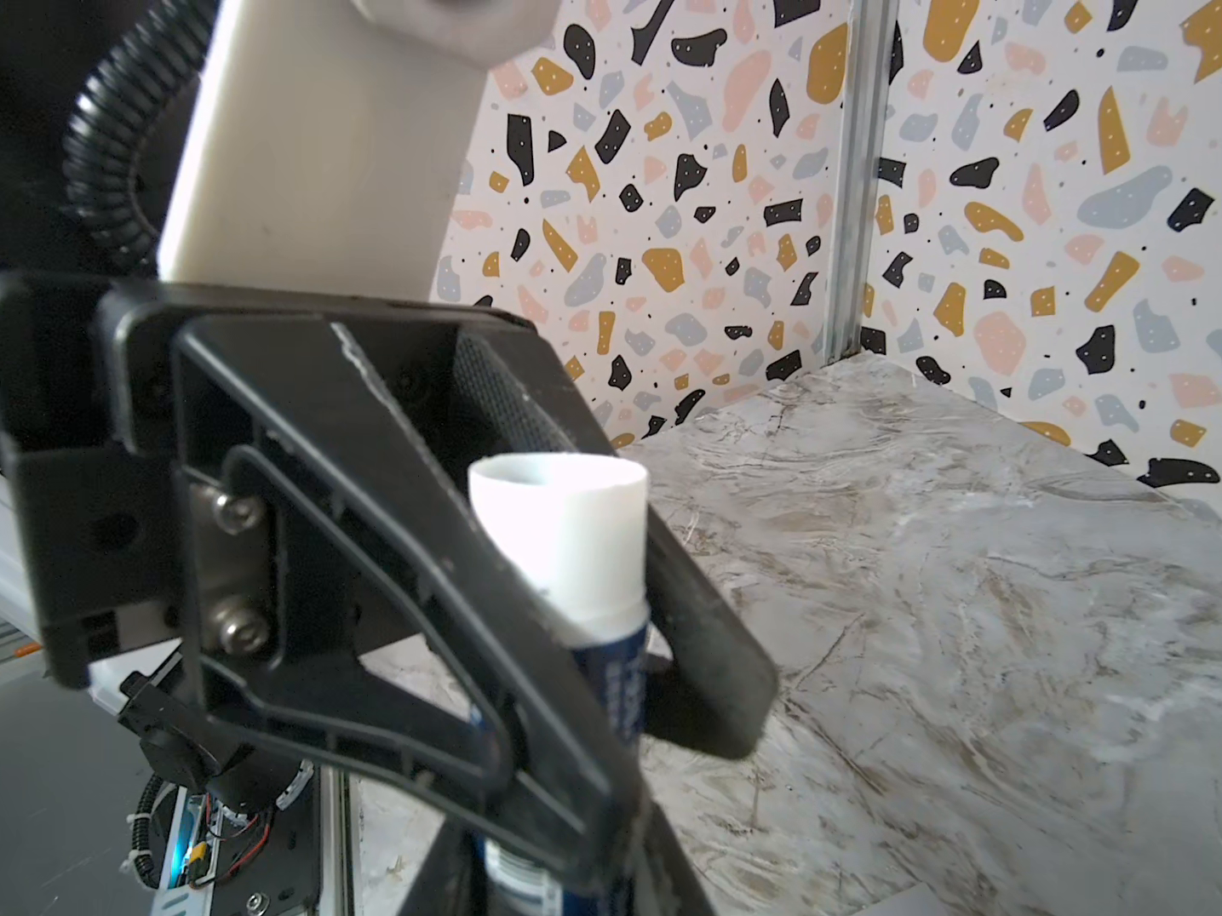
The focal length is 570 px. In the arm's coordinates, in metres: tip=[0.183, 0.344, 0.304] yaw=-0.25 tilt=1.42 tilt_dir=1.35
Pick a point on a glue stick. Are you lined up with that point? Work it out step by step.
Glue stick: pixel (569, 546)
Spot straight below the gripper: (548, 833)
Error right in the picture ≈ 0.012 m
Error up in the picture ≈ 0.004 m
Picture right, in the arm's axes = (cos(yaw), sin(yaw)) = (cos(-0.25), sin(-0.25)) = (0.969, -0.247)
Picture up, in the arm's axes = (-sin(yaw), cos(yaw)) = (0.247, 0.969)
Move = error right × picture right + error up × picture up = 0.012 × (0.969, -0.247) + 0.004 × (0.247, 0.969) = (0.013, 0.001) m
Goal = tip + move = (0.183, 0.344) + (0.013, 0.001) = (0.196, 0.345) m
Distance to move = √(0.013² + 0.001²) = 0.013 m
Lined up (within 0.02 m)? 0.013 < 0.02, so yes
